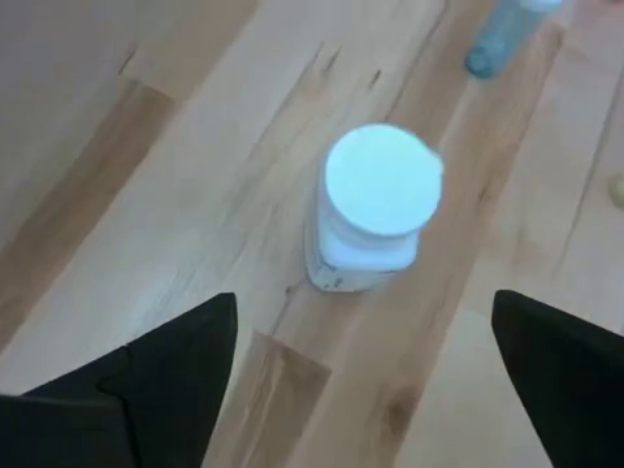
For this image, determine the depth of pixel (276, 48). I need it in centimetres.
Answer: 24.4 centimeters
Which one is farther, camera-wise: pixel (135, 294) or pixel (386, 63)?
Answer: Pixel (386, 63)
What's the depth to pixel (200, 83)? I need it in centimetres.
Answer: 23.2 centimeters
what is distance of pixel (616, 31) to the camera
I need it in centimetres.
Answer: 27.9 centimeters
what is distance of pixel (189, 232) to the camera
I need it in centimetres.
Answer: 20.9 centimeters
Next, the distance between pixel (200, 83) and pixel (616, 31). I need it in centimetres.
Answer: 27.8 centimeters
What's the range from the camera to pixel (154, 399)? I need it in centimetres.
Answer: 6.6 centimeters
